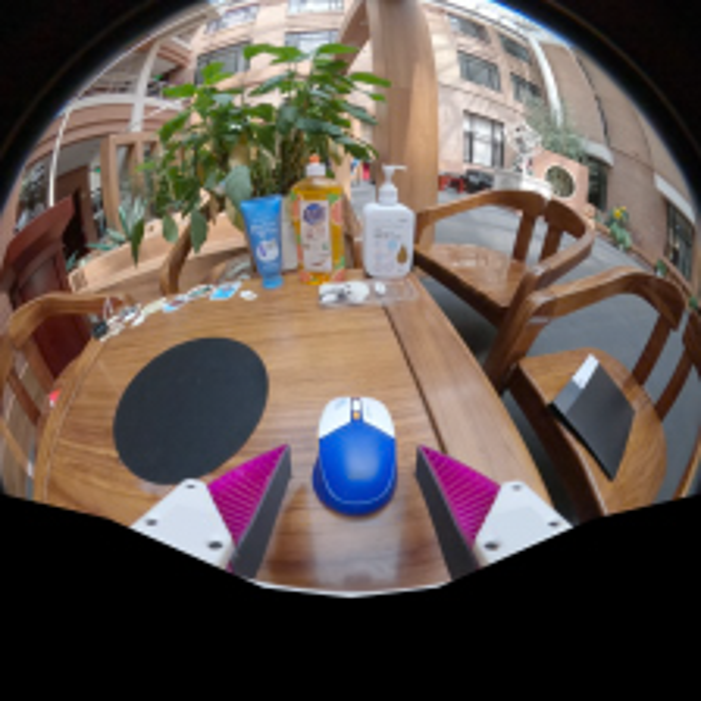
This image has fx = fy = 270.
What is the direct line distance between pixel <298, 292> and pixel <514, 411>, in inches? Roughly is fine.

33

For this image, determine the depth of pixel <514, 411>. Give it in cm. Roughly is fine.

83

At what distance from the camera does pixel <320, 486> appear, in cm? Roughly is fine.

18

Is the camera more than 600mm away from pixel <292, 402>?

no

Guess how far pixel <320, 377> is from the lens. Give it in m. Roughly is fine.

0.29

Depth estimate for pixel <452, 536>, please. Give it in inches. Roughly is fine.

3

